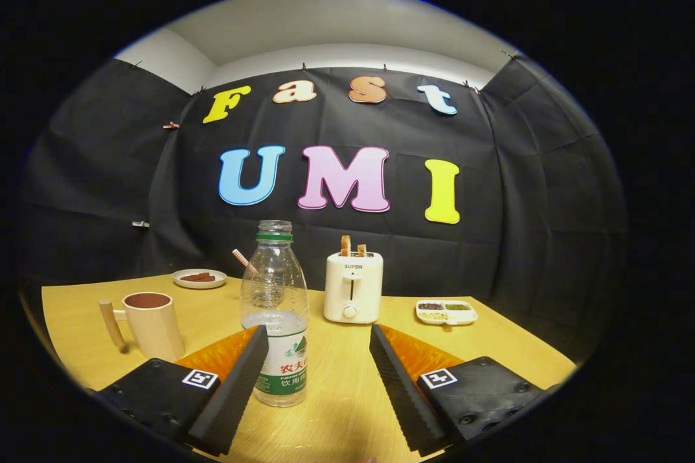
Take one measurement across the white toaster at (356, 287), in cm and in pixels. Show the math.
Actual span ≈ 11.9 cm
Edges: (325, 285), (381, 289)
Apparent span = √((381 - 325)² + (289 - 285)²) = 56 px
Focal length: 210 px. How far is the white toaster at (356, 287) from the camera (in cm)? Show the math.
Depth = focal length × actual span / apparent span = 210 × 11.9 / 56 = 44.6 cm
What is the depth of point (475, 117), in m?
0.66
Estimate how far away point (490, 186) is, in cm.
66.7
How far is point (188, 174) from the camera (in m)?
0.97
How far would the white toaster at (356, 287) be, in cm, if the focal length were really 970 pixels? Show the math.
Depth = focal length × actual span / apparent span = 970 × 11.9 / 56 = 206.1 cm
